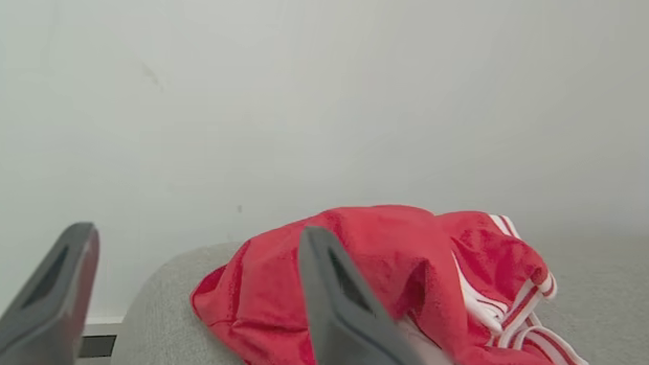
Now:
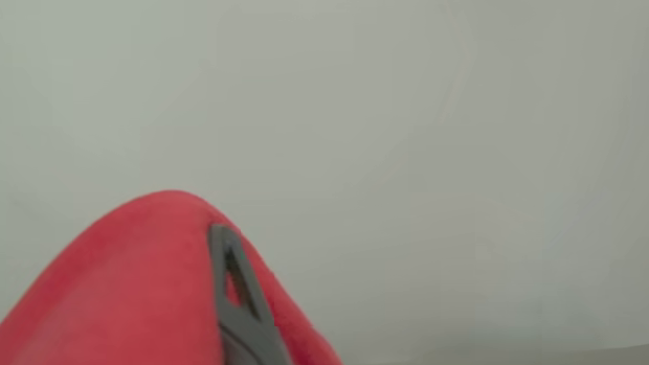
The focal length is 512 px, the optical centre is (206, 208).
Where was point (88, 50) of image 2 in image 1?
out of view
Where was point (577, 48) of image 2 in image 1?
out of view
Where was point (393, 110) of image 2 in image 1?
out of view
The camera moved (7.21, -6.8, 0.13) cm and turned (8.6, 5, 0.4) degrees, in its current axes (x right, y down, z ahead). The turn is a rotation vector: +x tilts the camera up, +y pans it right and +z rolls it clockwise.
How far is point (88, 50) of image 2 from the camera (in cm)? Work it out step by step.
Same point in image 1: out of view, so can't triangulate
Depth by eye ≈ 56.2 cm
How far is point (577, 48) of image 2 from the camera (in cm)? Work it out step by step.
Same point in image 1: out of view, so can't triangulate
Depth by eye ≈ 68.7 cm
